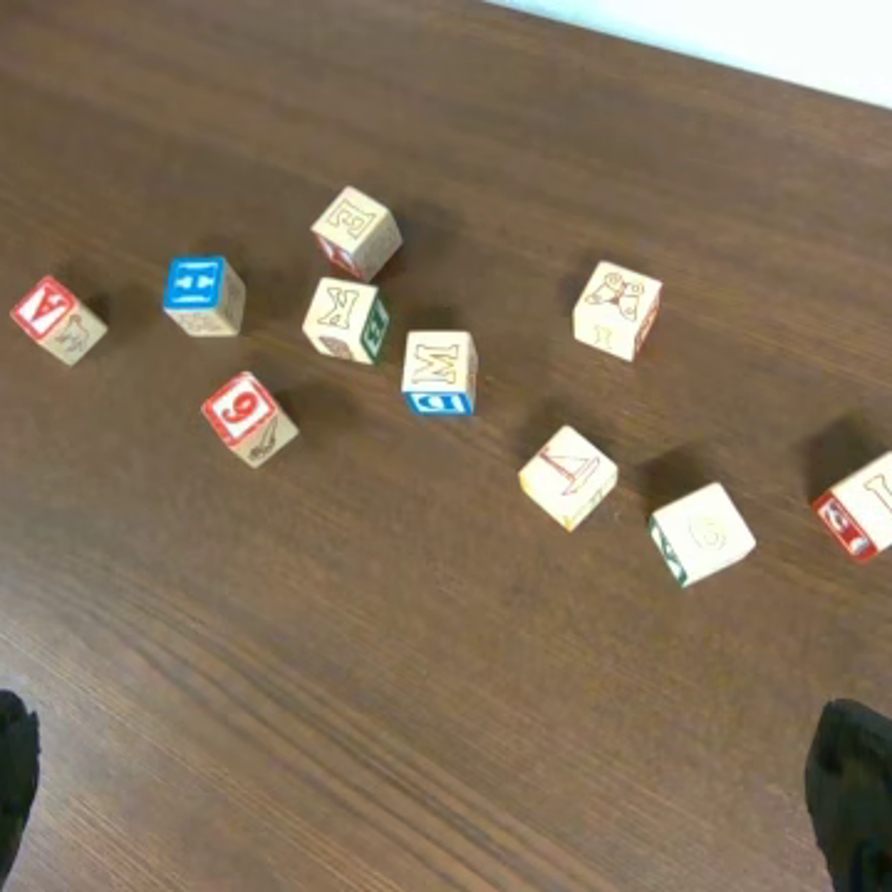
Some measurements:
If an object sitting exactly at the photo's centre swapped places with the sketch cube seen at (615, 308), which way would that object move, left or right?
=> right
If a robot misplaced the light-wood block seen at (60, 323) onto the sketch cube seen at (615, 308)'s location, which direction in the image fixes it, right or left?
=> left
